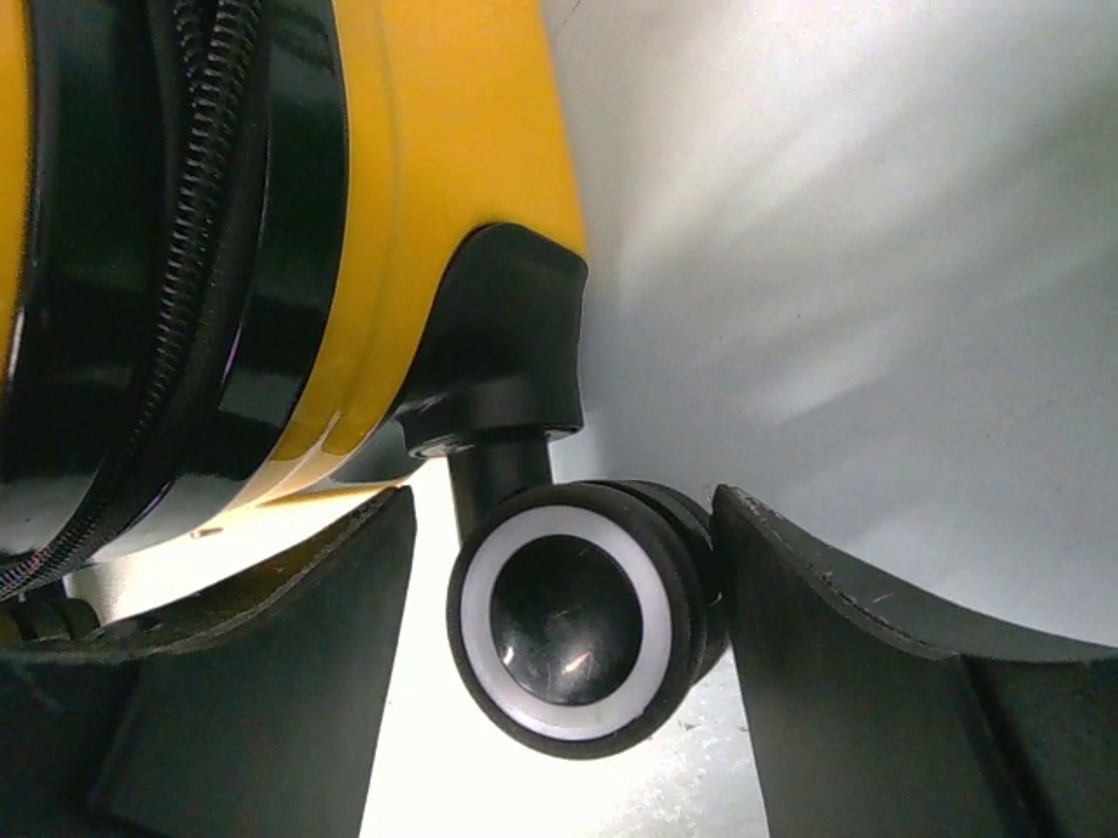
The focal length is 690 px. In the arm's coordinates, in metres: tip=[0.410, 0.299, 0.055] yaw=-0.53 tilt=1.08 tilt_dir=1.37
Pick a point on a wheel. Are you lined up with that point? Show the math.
Wheel: pixel (566, 620)
Spot straight below the gripper: (561, 500)
Error right in the picture ≈ 0.009 m
Error up in the picture ≈ -0.024 m
Picture right, in the arm's axes = (cos(yaw), sin(yaw)) = (cos(-0.53), sin(-0.53)) = (0.863, -0.506)
Picture up, in the arm's axes = (-sin(yaw), cos(yaw)) = (0.506, 0.863)
Move = error right * picture right + error up * picture up = 0.009 * (0.863, -0.506) + (-0.024) * (0.506, 0.863) = (-0.004, -0.025) m
Target = tip + move = (0.410, 0.299) + (-0.004, -0.025) = (0.406, 0.274) m
Distance to move = sqrt((-0.004)^2 + (-0.025)^2) = 0.025 m
Lined up (within 0.02 m)? 0.025 >= 0.02, so no
